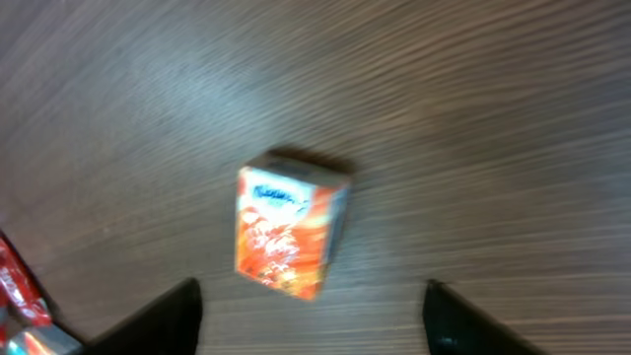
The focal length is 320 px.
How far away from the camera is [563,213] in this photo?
14.5cm

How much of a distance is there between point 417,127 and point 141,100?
0.553ft

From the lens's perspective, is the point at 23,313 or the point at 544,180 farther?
the point at 23,313

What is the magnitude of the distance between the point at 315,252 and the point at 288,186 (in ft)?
0.127

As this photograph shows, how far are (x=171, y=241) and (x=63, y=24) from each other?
161mm

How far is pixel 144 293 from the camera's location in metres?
0.291

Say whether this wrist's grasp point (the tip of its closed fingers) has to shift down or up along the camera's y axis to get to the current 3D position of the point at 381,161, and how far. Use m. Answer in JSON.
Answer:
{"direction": "up", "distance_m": 0.043}

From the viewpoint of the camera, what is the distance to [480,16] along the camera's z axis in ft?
0.415

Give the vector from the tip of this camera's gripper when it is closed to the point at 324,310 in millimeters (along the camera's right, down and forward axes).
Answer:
(9, 58, 127)

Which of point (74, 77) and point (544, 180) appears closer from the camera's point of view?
point (544, 180)

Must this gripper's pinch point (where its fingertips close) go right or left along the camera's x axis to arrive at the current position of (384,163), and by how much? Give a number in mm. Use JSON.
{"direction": "right", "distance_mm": 37}

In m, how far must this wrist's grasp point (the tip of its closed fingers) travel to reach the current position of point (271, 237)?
0.081

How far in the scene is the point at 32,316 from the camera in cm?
35.7

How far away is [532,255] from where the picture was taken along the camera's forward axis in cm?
15.8

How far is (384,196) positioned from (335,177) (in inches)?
1.12

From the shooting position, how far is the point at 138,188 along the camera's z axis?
23.6 centimetres

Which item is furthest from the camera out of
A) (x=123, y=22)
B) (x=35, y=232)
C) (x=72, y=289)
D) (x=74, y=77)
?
(x=72, y=289)

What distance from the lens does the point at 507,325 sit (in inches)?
7.02

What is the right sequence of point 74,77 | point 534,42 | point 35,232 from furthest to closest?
point 35,232
point 74,77
point 534,42

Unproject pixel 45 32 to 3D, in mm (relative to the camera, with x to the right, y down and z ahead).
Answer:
(-174, -94, 207)

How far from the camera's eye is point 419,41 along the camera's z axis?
138 millimetres

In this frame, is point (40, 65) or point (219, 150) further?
point (40, 65)

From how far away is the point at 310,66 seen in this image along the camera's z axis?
15.8 cm

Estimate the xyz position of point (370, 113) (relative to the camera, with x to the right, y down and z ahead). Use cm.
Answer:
(2.8, -3.1, 15.7)

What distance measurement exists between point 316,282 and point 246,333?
0.407ft

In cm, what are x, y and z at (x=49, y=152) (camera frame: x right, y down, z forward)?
(-21.2, -2.0, 25.6)

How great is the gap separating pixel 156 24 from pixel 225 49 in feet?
0.148
